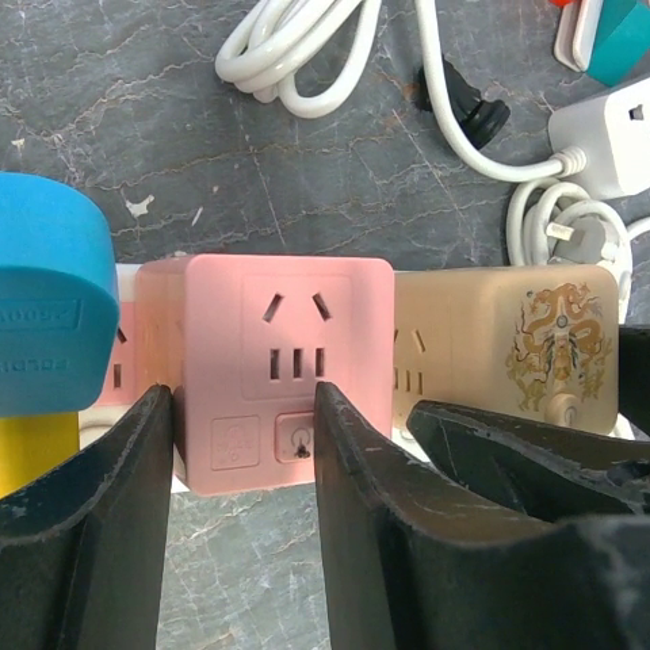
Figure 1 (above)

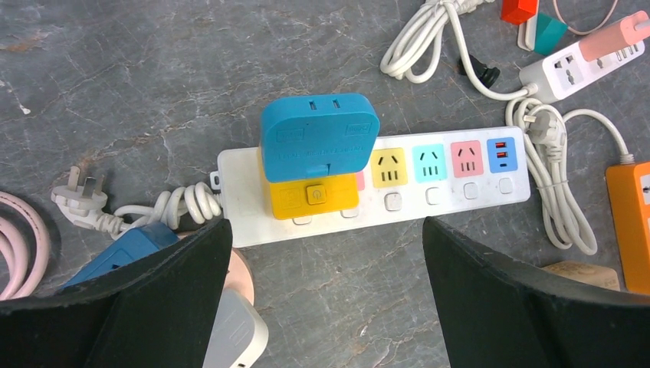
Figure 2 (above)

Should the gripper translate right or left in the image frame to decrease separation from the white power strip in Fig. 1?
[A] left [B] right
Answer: [B]
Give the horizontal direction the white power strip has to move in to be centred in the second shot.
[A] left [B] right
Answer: [A]
